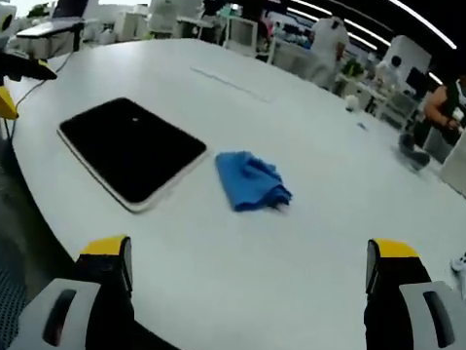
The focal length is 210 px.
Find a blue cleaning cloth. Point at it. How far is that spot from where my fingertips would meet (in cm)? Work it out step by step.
Where the fingertips would meet: at (257, 231), depth ≈ 12.8 cm
Blue cleaning cloth: at (252, 183), depth ≈ 27.0 cm
Forward = object depth - fingertip depth = 27.0 - 12.8 = 14.2 cm
Right of the fingertips ≈ 0.4 cm
Down from the fingertips ≈ -0.8 cm
Distance = √(forward² + right² + down²) = √(14.2² + 0.4² + (-0.8)²) = 14.2 cm
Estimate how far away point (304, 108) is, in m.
0.65
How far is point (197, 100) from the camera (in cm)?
45.7
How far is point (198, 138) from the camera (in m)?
0.34
